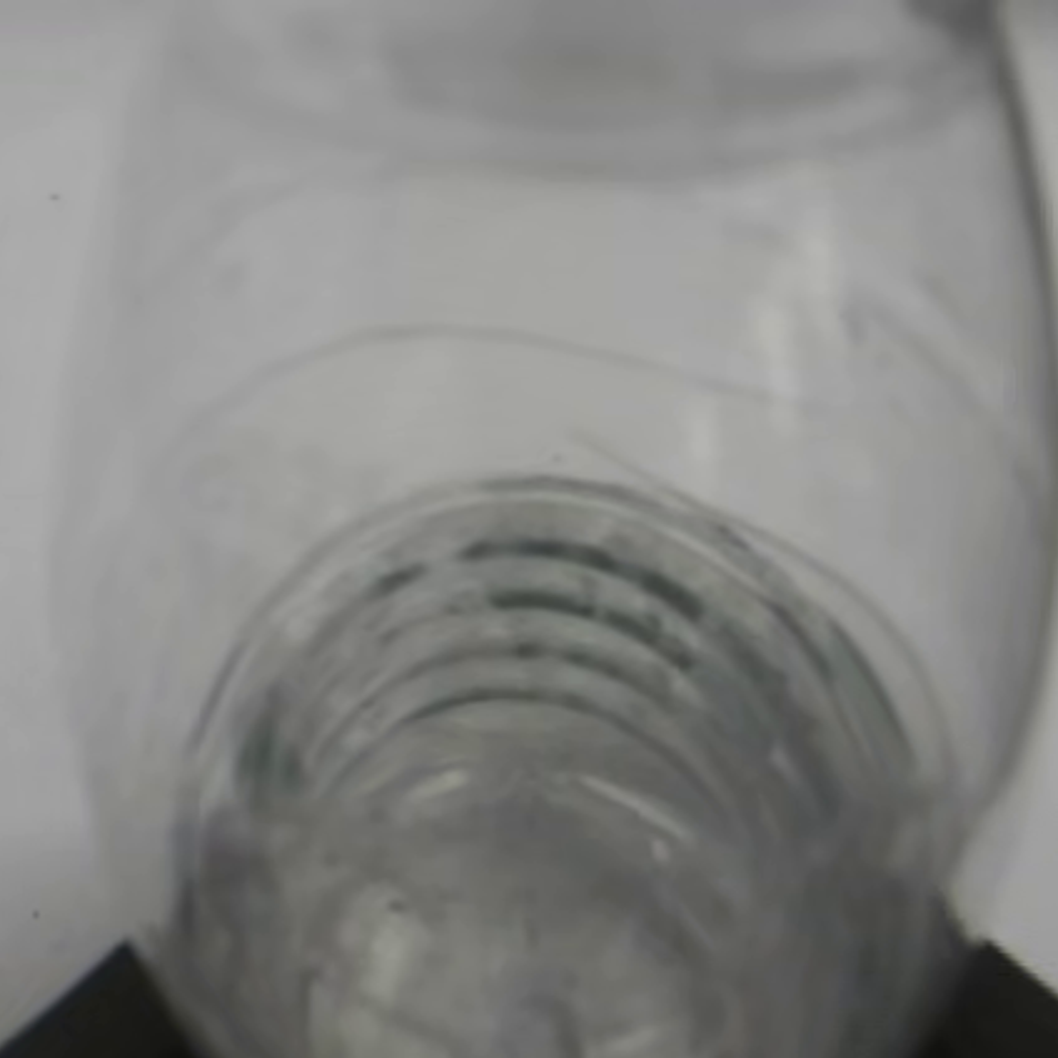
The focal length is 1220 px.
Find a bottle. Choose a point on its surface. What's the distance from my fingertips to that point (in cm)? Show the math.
Where the fingertips would meet: at (547, 921), depth ≈ 12.0 cm
Bottle: at (560, 525), depth ≈ 20.3 cm
Ahead = object depth - fingertip depth = 20.3 - 12.0 = 8.3 cm
Right of the fingertips ≈ 0.4 cm
Down from the fingertips ≈ -4.1 cm
Straight-line distance = sqrt(ahead^2 + right^2 + down^2) = sqrt(8.3^2 + 0.4^2 + (-4.1)^2) = 9.3 cm
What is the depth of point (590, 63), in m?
0.317
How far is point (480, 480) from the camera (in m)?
0.216
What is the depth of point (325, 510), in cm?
21.2
